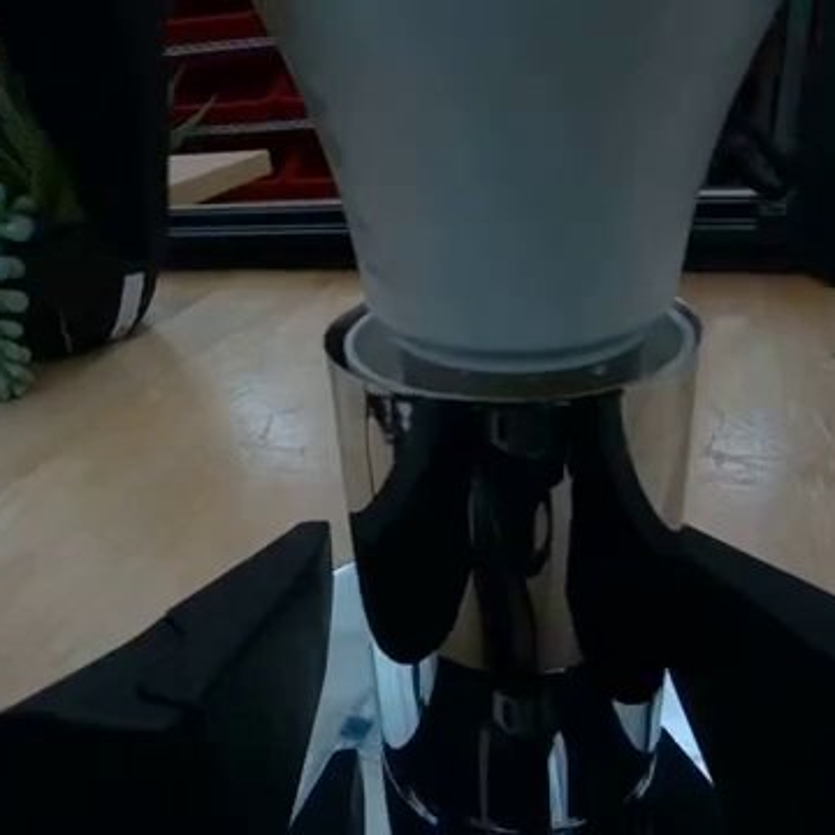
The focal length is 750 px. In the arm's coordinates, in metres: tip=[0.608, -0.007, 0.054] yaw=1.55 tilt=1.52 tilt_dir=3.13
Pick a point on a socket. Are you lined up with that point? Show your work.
Socket: pixel (511, 557)
Where the gripper would land if lowered straight down: (494, 757)
Error right in the image ≈ 0.001 m
Error up in the image ≈ -0.025 m (measured in the arm's xy plane; from this camera angle, the point appears above the landing spot)
Image right, in the arm's axes = (cos(yaw), sin(yaw)) = (cos(1.55), sin(1.55)) = (0.021, 1.000)
Image up, in the arm's axes = (-sin(yaw), cos(yaw)) = (-1.000, 0.021)
Move = error right × image right + error up × image up = 0.001 × (0.021, 1.000) + (-0.025) × (-1.000, 0.021) = (0.025, 0.000) m
Goal = tip + move = (0.608, -0.007) + (0.025, 0.000) = (0.633, -0.007) m
Distance to move = √(0.025² + 0.000²) = 0.025 m
Lined up (within 0.02 m)? 0.025 ≥ 0.02, so no
